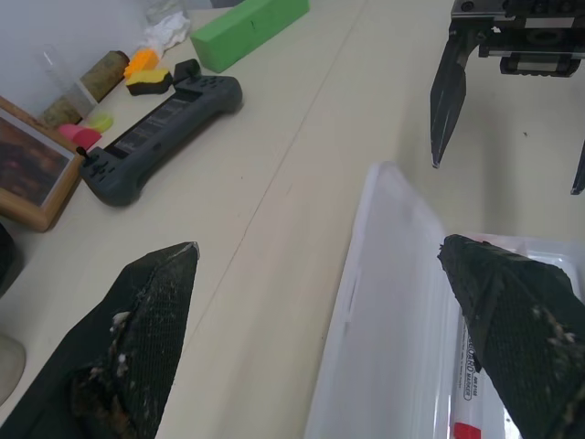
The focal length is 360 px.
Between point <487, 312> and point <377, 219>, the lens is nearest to point <487, 312>.
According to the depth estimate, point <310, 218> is 0.329 m from the camera.
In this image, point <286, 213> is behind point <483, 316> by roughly 0.260 m.
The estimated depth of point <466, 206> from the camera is 0.290 m.
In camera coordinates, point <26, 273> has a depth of 0.389 m.
